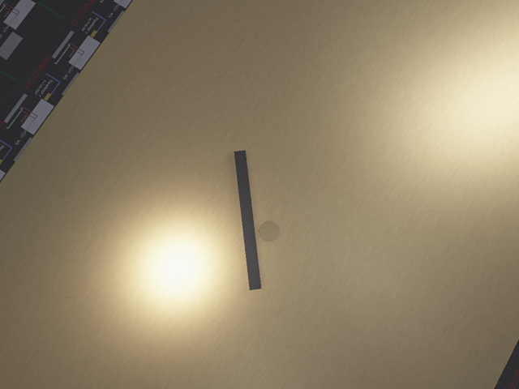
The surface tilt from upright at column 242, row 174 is 90 deg.
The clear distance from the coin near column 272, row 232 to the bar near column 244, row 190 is 0.5cm.
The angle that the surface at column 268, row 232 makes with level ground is 0 deg.
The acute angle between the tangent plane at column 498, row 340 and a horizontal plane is 0 deg.
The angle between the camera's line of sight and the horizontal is 84 deg.
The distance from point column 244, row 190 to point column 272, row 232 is 6.1cm.
